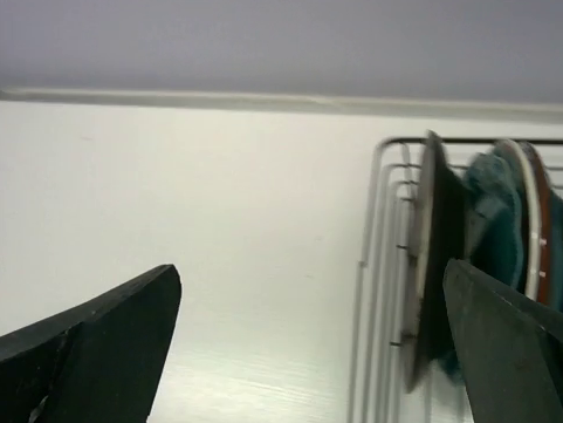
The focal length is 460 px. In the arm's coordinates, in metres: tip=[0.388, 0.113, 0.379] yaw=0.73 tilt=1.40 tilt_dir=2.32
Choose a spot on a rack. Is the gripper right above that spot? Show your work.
Rack: pixel (375, 314)
Going straight down, the gripper lands at: (372, 412)
Error right in the picture ≈ 0.009 m
Error up in the picture ≈ 0.098 m
Picture right, in the arm's axes = (cos(yaw), sin(yaw)) = (cos(0.73), sin(0.73)) = (0.745, 0.667)
Picture up, in the arm's axes = (-sin(yaw), cos(yaw)) = (-0.667, 0.745)
Move = error right × picture right + error up × picture up = 0.009 × (0.745, 0.667) + 0.098 × (-0.667, 0.745) = (-0.059, 0.079) m
Target = tip + move = (0.388, 0.113) + (-0.059, 0.079) = (0.329, 0.192) m
Distance to move = √((-0.059)² + 0.079²) = 0.099 m
Lined up (within 0.02 m)? 0.099 ≥ 0.02, so no
